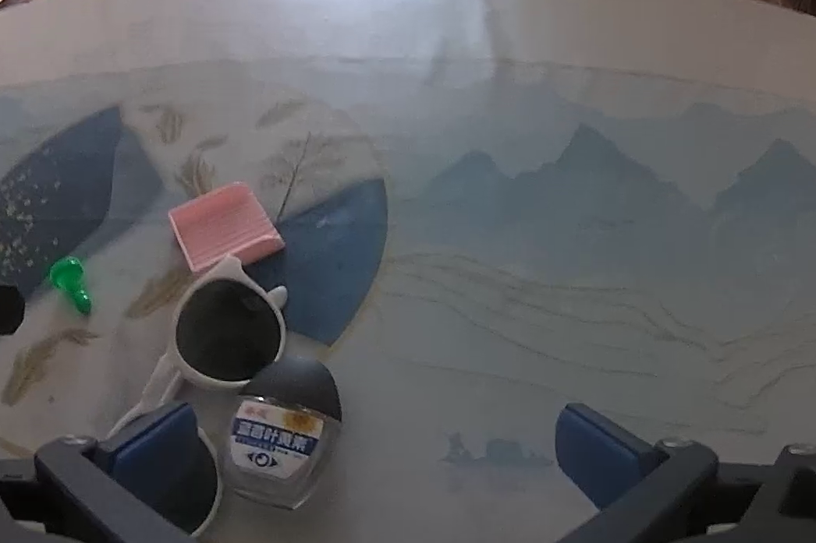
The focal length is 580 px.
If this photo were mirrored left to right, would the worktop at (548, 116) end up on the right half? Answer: no
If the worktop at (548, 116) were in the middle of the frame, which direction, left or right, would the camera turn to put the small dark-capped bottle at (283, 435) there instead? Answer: left
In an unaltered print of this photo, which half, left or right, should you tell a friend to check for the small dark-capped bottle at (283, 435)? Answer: left
